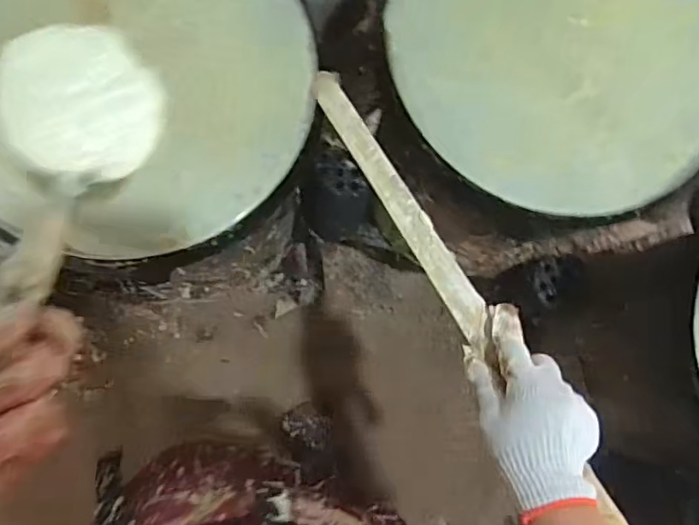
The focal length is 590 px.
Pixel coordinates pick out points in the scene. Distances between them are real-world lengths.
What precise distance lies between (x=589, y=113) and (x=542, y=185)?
3.85 inches

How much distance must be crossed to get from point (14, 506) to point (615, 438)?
1106mm

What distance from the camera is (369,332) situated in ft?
4.60

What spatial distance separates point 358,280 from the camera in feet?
4.62

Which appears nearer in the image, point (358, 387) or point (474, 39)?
point (474, 39)

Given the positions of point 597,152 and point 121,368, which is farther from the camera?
point 121,368

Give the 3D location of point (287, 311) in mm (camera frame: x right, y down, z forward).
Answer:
(-145, 117, 1376)

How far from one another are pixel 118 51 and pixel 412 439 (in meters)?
1.18

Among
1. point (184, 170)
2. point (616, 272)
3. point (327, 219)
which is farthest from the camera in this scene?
point (327, 219)

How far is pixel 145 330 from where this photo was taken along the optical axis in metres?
1.35

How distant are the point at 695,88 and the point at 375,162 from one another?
362mm

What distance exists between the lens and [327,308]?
1.41m

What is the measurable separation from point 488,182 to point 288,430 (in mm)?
841

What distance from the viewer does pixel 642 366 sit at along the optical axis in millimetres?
878

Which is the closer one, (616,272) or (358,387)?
(616,272)

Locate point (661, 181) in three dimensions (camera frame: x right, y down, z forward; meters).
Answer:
(0.344, -0.088, 0.644)

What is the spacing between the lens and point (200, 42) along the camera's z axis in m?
0.63

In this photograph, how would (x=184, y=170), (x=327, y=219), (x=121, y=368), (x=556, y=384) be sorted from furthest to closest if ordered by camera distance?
(x=121, y=368)
(x=327, y=219)
(x=184, y=170)
(x=556, y=384)

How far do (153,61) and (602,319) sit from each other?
76.5cm

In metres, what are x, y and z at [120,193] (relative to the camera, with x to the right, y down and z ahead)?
(-0.232, -0.068, 0.599)

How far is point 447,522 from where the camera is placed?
1323 mm

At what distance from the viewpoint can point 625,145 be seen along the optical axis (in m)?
0.64

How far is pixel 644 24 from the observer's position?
0.65 metres
